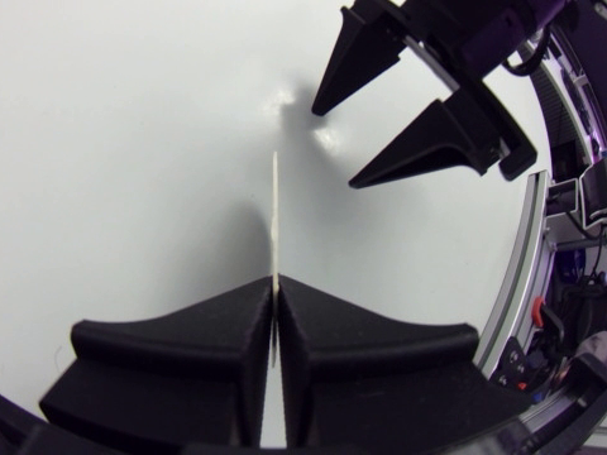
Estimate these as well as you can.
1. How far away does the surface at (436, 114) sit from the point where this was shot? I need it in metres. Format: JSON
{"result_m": 0.128}
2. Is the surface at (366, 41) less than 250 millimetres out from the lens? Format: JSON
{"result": true}
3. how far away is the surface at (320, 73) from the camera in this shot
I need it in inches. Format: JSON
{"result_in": 8.9}
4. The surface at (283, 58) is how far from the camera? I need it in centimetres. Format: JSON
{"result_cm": 21.5}
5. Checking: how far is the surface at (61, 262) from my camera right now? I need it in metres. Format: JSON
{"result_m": 0.139}
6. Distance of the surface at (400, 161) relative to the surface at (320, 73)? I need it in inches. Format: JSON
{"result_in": 5.2}
